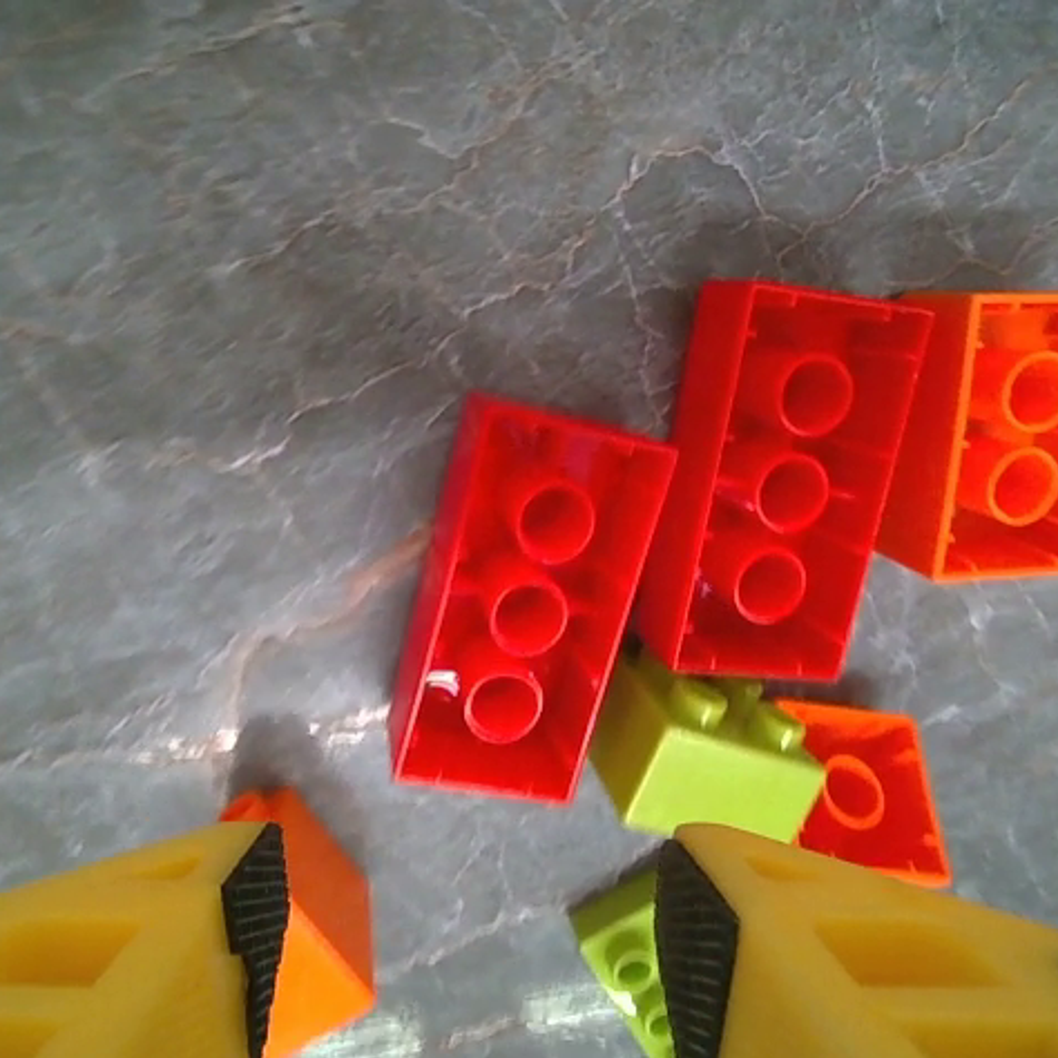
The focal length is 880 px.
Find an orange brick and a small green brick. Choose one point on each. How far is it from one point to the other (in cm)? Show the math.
Orange brick: at (1014, 434), depth ≈ 14.8 cm
Small green brick: at (706, 748), depth ≈ 14.1 cm
Offset across the image ≈ 7.5 cm
Depth offset = 14.8 - 14.1 = 0.7 cm
Total distance = sqrt(offset across the image^2 + depth offset^2) = sqrt(7.5^2 + 0.7^2) = 7.5 cm
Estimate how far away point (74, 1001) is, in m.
0.057
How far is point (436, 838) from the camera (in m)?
0.176
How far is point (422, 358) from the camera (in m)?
0.149
